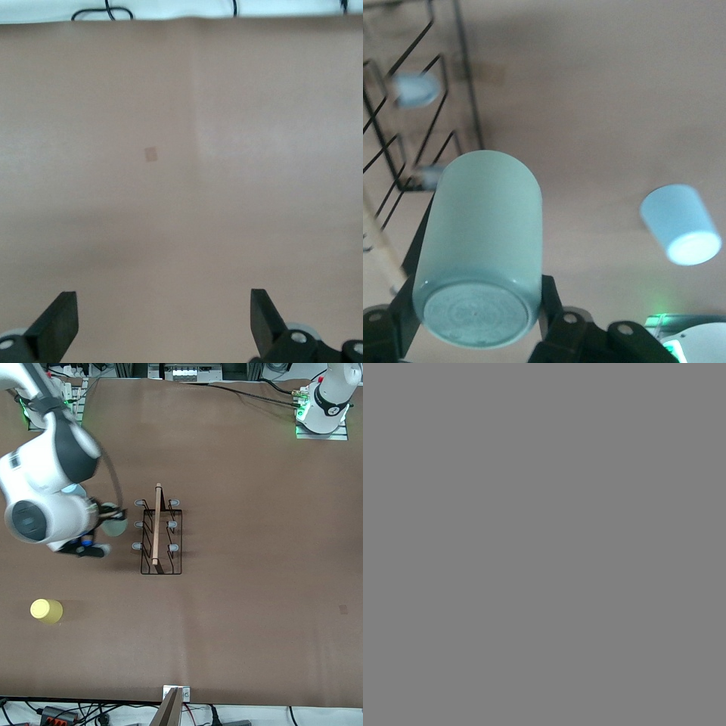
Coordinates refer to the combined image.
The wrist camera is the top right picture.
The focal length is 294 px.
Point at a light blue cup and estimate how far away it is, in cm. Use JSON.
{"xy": [682, 224], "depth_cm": 34.2}
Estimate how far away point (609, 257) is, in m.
0.478
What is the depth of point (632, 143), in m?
0.357
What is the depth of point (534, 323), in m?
0.130
